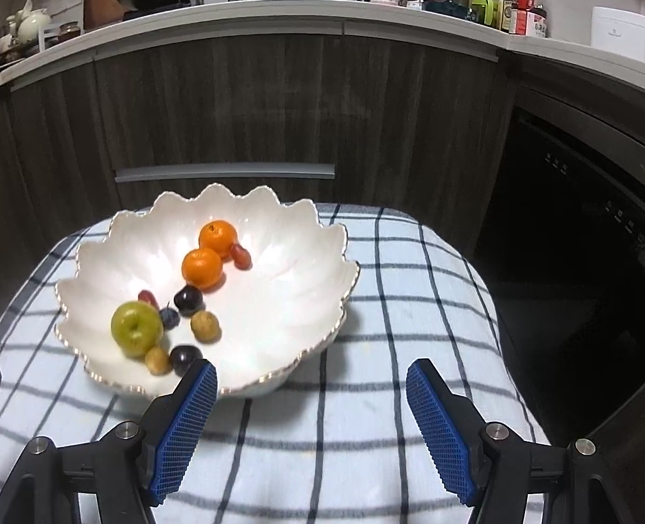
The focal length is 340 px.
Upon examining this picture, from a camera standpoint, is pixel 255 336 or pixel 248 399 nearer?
pixel 248 399

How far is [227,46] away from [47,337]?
0.625 metres

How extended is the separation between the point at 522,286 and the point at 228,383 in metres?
0.635

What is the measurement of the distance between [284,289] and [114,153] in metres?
0.684

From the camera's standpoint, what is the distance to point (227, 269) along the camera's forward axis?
1.175ft

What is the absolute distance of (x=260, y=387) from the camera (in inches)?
7.60

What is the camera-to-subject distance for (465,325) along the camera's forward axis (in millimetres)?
308

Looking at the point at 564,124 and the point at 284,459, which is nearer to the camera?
the point at 284,459

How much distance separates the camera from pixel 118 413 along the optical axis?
0.710 ft

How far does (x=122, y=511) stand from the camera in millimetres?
44

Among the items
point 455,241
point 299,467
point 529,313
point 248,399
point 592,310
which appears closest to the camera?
point 299,467

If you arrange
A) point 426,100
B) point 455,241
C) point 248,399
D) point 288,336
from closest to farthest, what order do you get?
point 248,399, point 288,336, point 426,100, point 455,241

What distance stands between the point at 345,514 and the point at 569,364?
0.502m

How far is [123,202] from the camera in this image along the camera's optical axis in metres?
0.793

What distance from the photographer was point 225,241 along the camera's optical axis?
1.167 feet

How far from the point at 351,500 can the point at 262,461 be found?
0.222ft

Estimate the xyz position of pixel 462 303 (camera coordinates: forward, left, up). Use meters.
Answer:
(0.334, -0.149, -0.043)

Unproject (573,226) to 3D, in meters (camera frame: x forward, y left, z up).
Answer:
(0.456, -0.429, 0.063)

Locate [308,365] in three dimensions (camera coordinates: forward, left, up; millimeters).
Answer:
(275, 12, -87)

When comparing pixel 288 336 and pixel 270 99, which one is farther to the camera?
pixel 270 99

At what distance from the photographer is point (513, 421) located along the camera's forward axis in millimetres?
219

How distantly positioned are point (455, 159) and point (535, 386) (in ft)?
1.782

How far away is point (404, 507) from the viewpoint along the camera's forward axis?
0.174m
